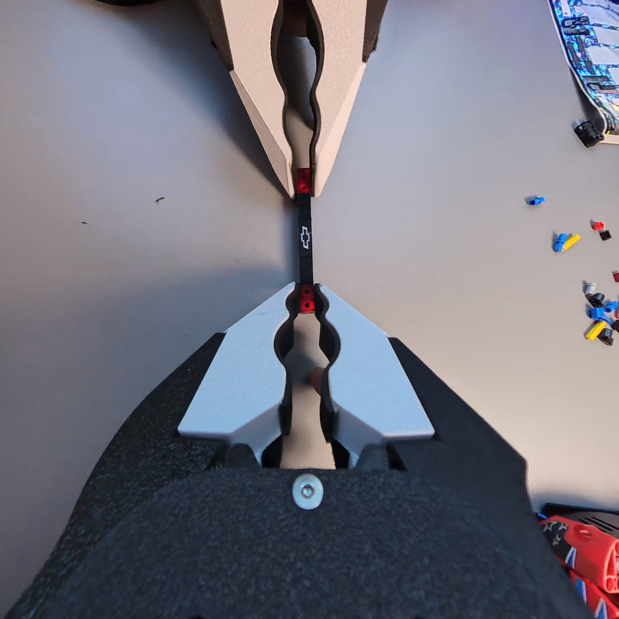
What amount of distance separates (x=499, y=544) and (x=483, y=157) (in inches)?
10.25

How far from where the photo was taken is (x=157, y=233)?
0.468 ft

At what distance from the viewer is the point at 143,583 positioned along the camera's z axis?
39mm

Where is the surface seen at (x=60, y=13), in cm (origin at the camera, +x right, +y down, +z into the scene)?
(-14.1, -16.8, 14.7)

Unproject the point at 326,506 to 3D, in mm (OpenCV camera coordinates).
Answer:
(3, 36, 48)

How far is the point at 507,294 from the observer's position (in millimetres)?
197

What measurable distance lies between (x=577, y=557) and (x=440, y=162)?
0.261 meters

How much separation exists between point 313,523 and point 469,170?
0.830ft

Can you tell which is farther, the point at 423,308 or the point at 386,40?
the point at 386,40

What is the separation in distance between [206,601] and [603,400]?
298 millimetres

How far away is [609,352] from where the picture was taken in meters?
0.214

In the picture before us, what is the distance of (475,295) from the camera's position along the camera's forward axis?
19.0cm

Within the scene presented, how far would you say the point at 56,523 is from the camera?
113 millimetres

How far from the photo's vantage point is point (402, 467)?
0.058 meters

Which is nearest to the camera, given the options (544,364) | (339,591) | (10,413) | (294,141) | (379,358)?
(339,591)

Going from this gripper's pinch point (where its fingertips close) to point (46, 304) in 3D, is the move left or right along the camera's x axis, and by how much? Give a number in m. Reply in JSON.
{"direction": "left", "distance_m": 0.127}

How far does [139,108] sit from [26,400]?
0.538ft

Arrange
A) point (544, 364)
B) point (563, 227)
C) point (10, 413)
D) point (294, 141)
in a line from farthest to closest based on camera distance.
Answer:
1. point (563, 227)
2. point (544, 364)
3. point (294, 141)
4. point (10, 413)

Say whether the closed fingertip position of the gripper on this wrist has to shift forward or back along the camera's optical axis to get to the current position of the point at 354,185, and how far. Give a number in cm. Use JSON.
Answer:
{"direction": "forward", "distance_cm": 2.6}

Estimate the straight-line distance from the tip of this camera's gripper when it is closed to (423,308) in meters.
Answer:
0.083

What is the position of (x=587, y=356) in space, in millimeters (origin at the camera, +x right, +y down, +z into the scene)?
(222, 37, 207)

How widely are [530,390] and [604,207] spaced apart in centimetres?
19.8

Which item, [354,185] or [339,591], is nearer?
[339,591]

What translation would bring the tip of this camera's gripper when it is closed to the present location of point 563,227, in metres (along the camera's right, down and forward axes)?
(0.218, -0.056, 0.071)

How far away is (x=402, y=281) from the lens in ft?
0.580

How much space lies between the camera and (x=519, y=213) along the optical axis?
21.3 centimetres

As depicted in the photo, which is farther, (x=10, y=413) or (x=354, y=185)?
(x=354, y=185)
